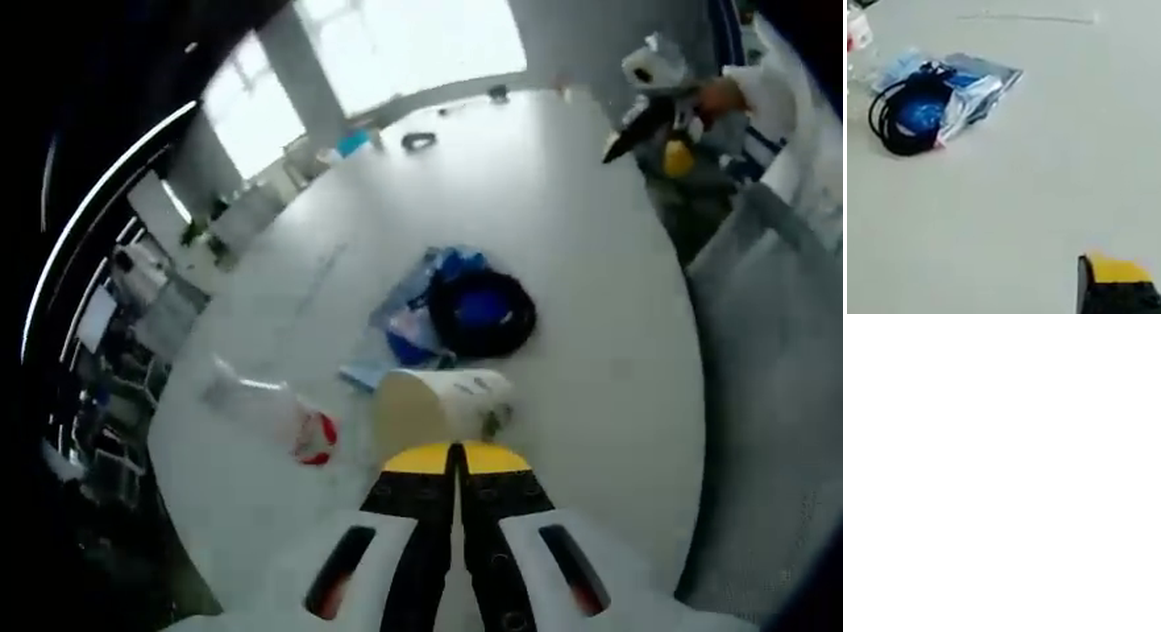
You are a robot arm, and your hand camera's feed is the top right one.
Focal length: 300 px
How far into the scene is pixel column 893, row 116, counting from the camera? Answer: ~0.343 metres
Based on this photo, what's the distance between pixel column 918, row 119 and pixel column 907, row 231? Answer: ~0.145 metres
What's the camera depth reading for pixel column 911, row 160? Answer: ~0.309 metres
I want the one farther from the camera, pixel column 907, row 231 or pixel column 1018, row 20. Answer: pixel column 1018, row 20
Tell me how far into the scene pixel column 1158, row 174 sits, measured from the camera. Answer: ~0.257 metres
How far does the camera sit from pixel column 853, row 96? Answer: ~0.422 metres
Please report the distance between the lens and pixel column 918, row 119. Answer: ~0.339 metres
